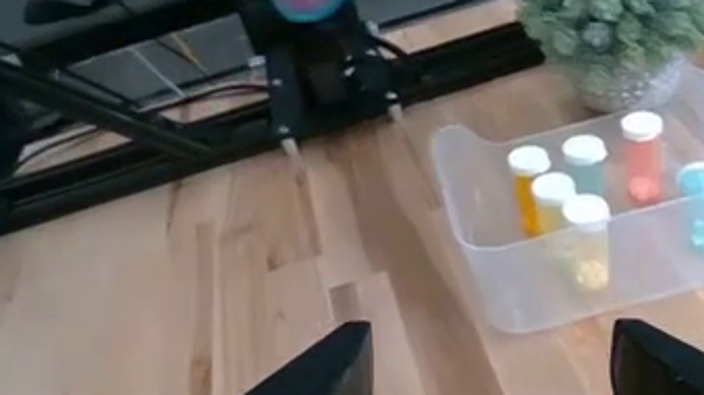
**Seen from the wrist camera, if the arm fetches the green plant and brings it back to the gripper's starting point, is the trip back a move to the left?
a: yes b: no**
a

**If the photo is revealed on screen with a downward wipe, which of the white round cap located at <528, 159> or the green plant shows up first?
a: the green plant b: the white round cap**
a

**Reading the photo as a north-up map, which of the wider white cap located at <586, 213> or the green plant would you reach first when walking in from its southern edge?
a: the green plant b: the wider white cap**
b

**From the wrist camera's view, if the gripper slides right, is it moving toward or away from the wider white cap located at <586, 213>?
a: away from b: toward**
b

